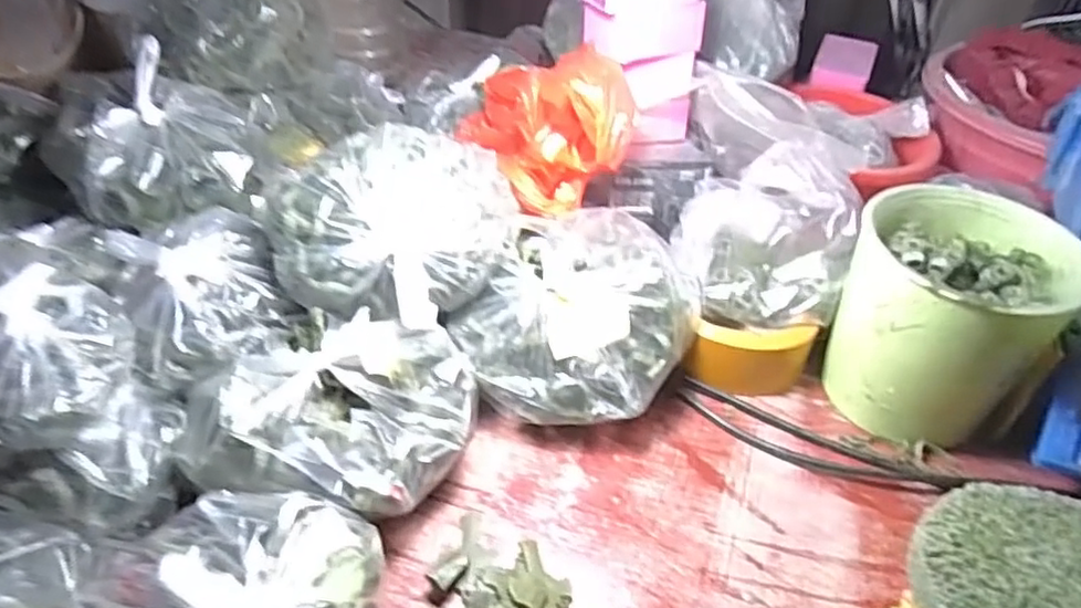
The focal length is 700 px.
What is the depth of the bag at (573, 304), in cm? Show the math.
Edges: (447, 316), (696, 316)
Physical size ≈ 15.1 cm
Size in pixels = 696 − 447 = 249 px
Distance = focal length × physical size ÷ size in pixels = 700 × 15.1 ÷ 249 = 42.4 cm
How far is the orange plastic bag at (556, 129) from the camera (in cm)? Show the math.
Edges: (501, 172), (617, 63)
Physical size ≈ 11.2 cm
Size in pixels = √((617 − 501)² + (172 − 63)²) = 159 px
Distance = focal length × physical size ÷ size in pixels = 700 × 11.2 ÷ 159 = 49.3 cm
